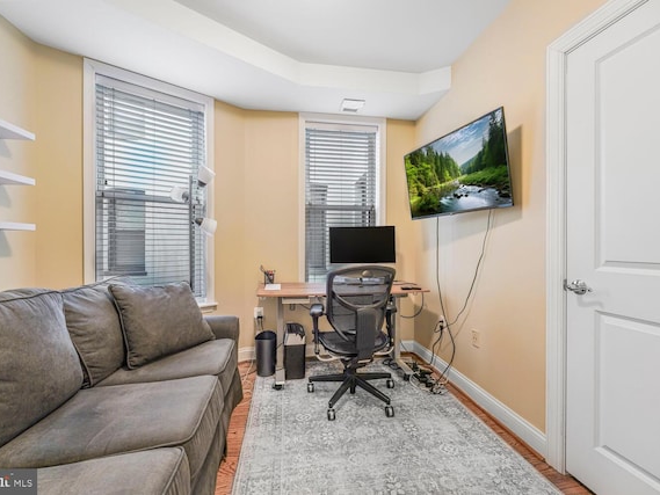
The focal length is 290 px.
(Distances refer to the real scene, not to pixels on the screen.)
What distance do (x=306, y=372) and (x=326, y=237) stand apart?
135 centimetres

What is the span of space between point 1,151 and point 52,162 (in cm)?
32

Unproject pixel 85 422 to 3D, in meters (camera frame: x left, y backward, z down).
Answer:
(0.88, -1.04, 0.63)

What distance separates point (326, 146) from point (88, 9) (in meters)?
2.01

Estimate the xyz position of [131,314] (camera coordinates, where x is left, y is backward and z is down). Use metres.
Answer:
(1.09, -1.59, 0.37)

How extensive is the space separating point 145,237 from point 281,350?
4.77 ft

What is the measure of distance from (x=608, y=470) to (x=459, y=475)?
0.63 metres

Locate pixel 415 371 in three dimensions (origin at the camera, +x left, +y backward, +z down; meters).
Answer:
(-0.76, -2.59, 1.10)

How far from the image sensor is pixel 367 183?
3.20 meters

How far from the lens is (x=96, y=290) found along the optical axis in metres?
1.63

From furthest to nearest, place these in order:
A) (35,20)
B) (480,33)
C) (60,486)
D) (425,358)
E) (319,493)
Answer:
(425,358) → (480,33) → (35,20) → (319,493) → (60,486)

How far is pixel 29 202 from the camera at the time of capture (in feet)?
5.95

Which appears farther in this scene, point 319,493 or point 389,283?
point 389,283

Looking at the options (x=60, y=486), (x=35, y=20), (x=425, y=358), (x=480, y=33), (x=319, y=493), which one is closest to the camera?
(x=60, y=486)

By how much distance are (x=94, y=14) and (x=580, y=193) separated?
2.75 m

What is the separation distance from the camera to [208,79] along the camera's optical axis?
232 centimetres

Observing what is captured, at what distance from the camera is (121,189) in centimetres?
225

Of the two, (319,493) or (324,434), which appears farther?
(324,434)

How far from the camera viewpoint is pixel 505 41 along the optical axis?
1877 mm

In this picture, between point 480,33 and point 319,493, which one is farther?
point 480,33

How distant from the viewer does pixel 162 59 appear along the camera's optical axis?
2056 millimetres

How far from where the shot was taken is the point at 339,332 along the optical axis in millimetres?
2026

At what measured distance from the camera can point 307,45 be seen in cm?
225
